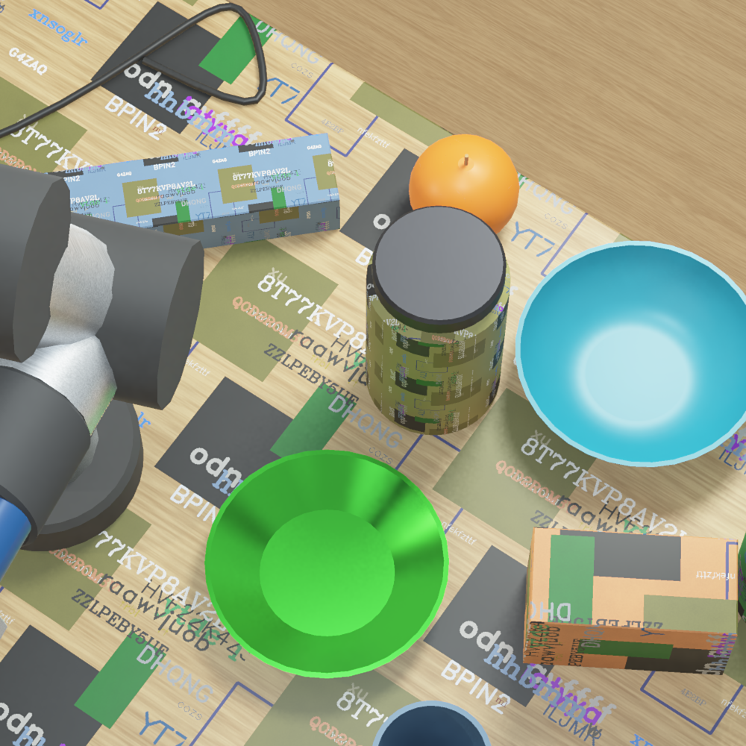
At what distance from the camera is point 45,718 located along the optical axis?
1562mm

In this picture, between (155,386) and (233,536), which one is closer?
(155,386)

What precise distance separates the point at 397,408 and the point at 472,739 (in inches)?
9.16

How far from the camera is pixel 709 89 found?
252.2 centimetres

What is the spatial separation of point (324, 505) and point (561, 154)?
94.5cm

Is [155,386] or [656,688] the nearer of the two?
[155,386]

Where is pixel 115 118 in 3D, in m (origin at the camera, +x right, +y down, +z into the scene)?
(-0.167, -0.165, 1.735)

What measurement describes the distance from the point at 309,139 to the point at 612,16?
93.4 cm

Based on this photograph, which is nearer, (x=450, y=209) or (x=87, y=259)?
(x=87, y=259)

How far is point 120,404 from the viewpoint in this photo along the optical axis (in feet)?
5.279

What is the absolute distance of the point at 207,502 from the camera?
162.0 centimetres

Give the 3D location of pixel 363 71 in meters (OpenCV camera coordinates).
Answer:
(-0.009, -0.284, 2.529)

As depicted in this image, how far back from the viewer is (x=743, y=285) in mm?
2434

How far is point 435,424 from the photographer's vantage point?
161.9 cm

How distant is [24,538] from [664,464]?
1.428 ft

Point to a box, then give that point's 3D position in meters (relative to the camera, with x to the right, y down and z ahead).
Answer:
(630, 600), at (0.146, 0.129, 1.519)

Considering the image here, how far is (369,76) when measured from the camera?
2.527 m

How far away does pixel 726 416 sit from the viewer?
162.3 centimetres
